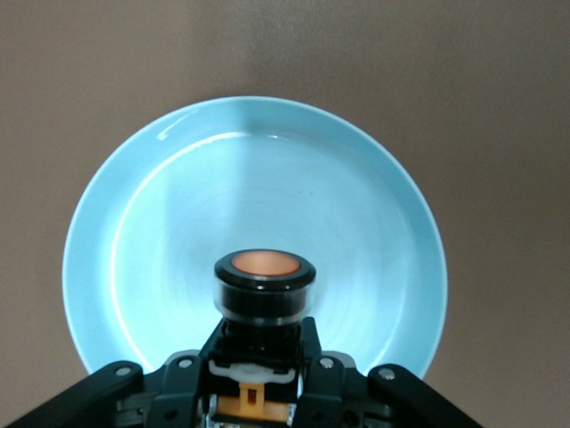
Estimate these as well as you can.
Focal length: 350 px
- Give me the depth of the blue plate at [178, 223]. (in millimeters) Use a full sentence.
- The blue plate at [178, 223] has a depth from the camera of 175 mm.
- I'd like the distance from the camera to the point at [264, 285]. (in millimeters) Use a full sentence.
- The range from the camera to the point at [264, 285] is 112 mm.
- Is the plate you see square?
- No, it's round.
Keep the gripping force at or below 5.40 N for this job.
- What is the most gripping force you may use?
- 5.40 N
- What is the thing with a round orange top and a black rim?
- It is a short black cylindrical object, perhaps a small container or a push button.
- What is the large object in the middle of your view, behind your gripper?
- It is a round plate.
